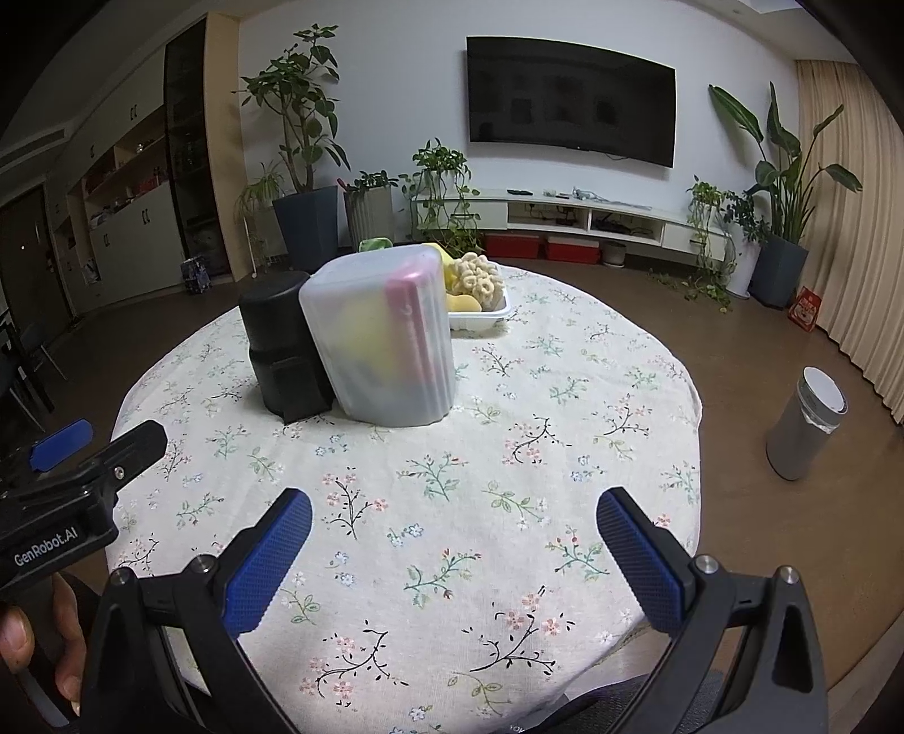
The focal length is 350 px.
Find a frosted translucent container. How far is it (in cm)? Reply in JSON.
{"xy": [374, 309], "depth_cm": 22.5}
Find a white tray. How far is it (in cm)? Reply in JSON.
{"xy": [459, 319], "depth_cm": 37.9}
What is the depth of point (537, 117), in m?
1.560
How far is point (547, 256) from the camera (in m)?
1.989
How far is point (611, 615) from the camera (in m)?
0.153
